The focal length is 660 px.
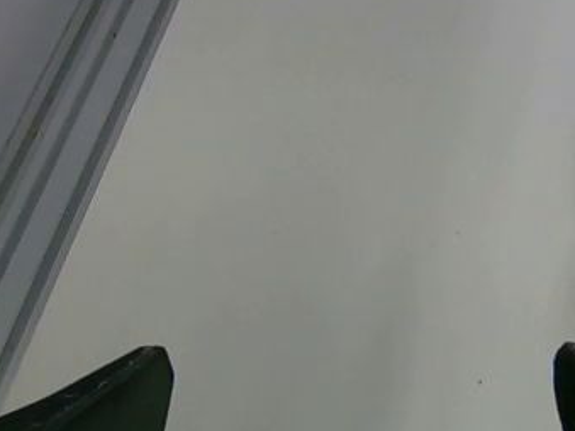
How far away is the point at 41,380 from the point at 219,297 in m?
0.128

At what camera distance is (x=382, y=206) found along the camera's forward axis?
19.86 inches

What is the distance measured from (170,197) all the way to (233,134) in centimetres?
7.1

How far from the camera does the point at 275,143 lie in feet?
1.729

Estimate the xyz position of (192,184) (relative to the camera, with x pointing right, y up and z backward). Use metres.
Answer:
(-0.070, 0.023, -0.510)

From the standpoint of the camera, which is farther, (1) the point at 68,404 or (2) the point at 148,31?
(2) the point at 148,31

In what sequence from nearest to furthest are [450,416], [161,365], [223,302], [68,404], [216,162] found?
[68,404]
[161,365]
[450,416]
[223,302]
[216,162]

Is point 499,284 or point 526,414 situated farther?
point 499,284

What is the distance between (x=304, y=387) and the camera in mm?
443

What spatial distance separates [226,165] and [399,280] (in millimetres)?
158

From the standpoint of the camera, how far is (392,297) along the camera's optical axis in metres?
0.472

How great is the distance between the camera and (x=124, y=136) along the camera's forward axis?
0.527 m

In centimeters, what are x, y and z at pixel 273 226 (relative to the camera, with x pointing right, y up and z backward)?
(-0.9, -0.9, -49.5)

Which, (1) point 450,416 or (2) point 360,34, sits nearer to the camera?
(1) point 450,416

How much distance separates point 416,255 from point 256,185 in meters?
0.131

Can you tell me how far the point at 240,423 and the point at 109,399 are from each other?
1.094 ft

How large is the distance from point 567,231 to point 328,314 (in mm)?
200

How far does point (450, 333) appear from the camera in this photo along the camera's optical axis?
1.512ft

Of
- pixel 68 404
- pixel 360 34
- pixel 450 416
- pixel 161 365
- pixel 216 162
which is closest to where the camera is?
pixel 68 404

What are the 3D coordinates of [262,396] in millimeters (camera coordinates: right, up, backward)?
(-17, -122, -441)

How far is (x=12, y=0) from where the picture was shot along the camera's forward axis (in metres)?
0.533

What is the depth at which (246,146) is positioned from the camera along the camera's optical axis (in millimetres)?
525

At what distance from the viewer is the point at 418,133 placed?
0.534m
